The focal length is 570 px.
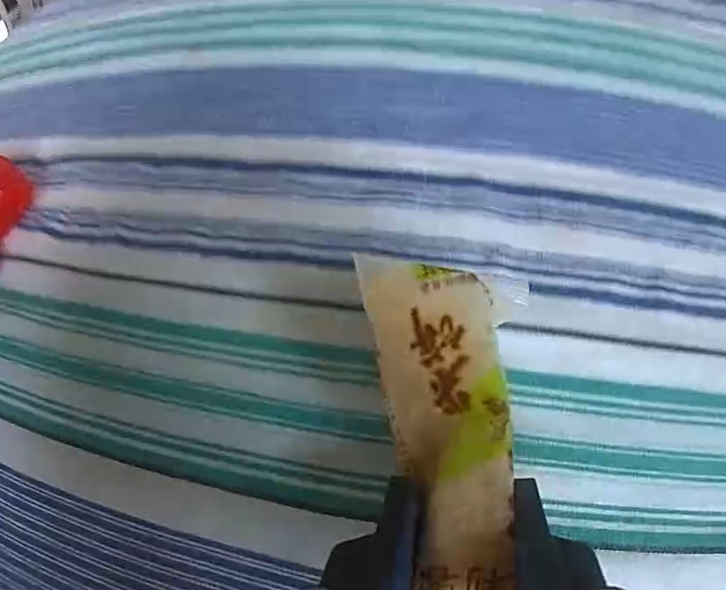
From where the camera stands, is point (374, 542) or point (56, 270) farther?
point (56, 270)

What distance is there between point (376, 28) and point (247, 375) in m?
0.177

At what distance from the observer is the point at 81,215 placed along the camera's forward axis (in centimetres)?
19.7

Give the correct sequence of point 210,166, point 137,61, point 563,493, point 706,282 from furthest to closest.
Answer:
point 137,61
point 210,166
point 706,282
point 563,493

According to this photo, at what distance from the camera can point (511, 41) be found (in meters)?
0.231

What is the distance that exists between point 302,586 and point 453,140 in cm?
15.1

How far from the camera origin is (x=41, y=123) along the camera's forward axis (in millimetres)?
240

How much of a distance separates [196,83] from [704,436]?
238 mm

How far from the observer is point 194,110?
222 mm

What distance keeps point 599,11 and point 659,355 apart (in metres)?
0.198

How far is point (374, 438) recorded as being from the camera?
0.138 metres

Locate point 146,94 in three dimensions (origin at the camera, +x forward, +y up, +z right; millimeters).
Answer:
(236, 92, -102)

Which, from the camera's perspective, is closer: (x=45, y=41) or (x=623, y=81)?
(x=623, y=81)

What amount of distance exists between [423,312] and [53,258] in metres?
0.149

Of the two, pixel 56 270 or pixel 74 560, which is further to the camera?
pixel 56 270

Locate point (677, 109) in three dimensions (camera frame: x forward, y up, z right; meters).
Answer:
(0.198, 0.080, 0.126)

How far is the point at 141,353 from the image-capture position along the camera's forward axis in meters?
0.160

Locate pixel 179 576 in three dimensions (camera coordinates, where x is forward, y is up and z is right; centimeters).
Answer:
(12.3, -6.8, -4.8)

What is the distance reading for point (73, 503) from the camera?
0.447ft

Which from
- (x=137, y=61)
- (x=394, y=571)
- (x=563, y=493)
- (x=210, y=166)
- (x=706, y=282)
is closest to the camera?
(x=394, y=571)

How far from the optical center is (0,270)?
189 mm

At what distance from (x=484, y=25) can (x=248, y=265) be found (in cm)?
16.2

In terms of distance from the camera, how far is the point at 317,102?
0.704ft
